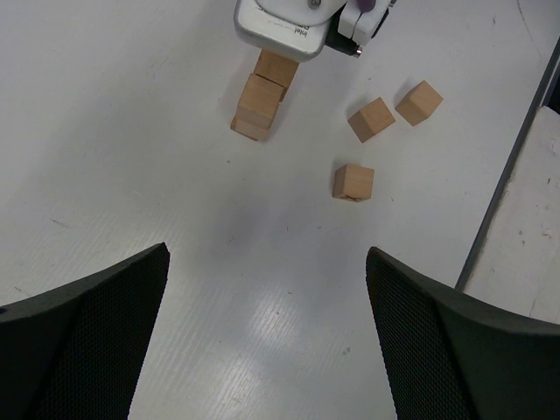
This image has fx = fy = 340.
I need the approach-axis distance from the fingertips to the tan cube located at (353, 178). Report lengths in cm. Roughly is fine. Answer: 16 cm
I need the approach-axis distance from the fingertips to the block located at (423, 100). Report lengths in cm. Roughly is fine. Answer: 24 cm
From the jaws, how far left or right is the block located at (423, 100) (cm)? Roughly is fine. Answer: right by 15 cm
The gripper must shift which way to line up with the tan cube located at (353, 178), left or right? Answer: right
